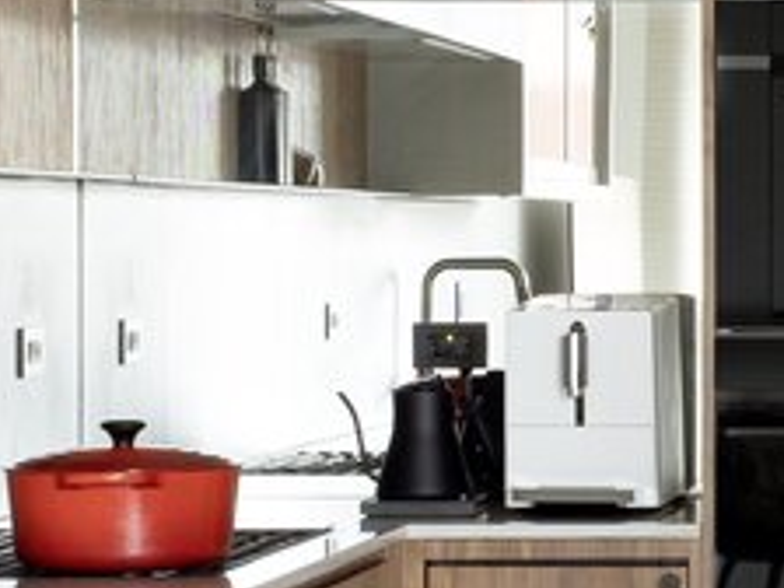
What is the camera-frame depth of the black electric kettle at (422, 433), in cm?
537.1
